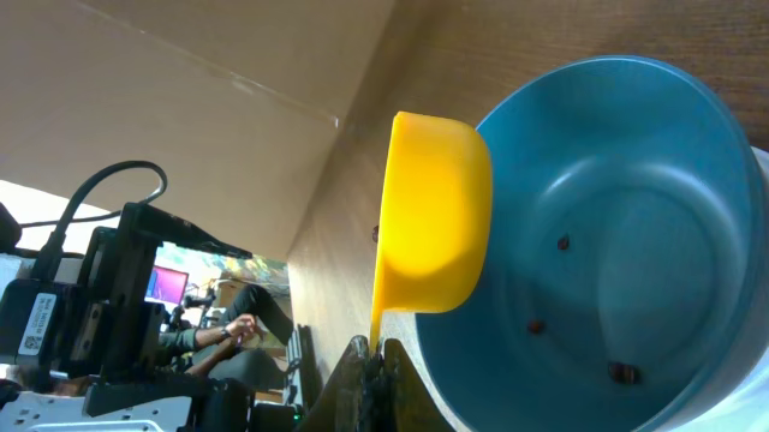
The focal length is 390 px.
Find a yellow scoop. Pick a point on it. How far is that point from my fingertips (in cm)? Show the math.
Where the fingertips would meet: at (380, 358), depth ≈ 9.5 cm
Yellow scoop: at (436, 193), depth ≈ 9.9 cm
Forward = object depth − fingertip depth = 9.9 − 9.5 = 0.4 cm
Right of the fingertips ≈ 1.4 cm
Down from the fingertips ≈ -4.0 cm
Total distance = √(forward² + right² + down²) = √(0.4² + 1.4² + (-4.0)²) = 4.3 cm
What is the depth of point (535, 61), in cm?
36.5
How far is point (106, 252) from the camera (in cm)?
26.2
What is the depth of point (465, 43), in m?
0.503
